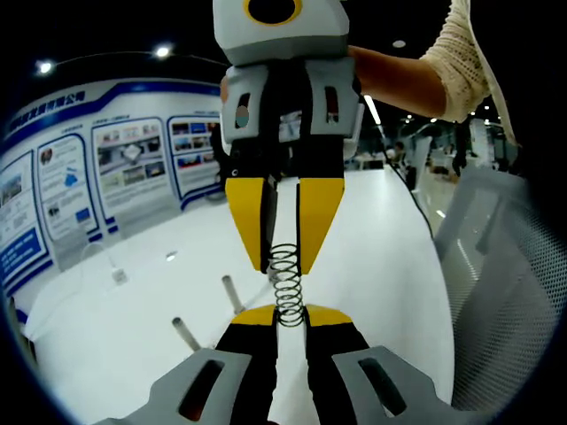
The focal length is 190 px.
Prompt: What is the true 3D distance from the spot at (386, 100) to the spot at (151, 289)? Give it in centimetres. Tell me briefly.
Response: ~50.5 cm

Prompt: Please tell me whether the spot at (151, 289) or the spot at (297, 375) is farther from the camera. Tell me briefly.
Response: Looks like the spot at (151, 289).

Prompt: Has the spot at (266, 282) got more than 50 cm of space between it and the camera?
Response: Nope.

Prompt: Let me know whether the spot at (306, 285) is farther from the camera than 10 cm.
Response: Yep.

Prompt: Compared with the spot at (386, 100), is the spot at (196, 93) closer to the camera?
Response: Nope.

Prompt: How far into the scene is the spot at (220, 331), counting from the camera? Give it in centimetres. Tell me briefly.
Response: The spot at (220, 331) sits about 18.8 cm away.

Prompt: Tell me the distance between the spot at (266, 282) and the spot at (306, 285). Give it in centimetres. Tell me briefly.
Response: Straight line: 6.7 cm.

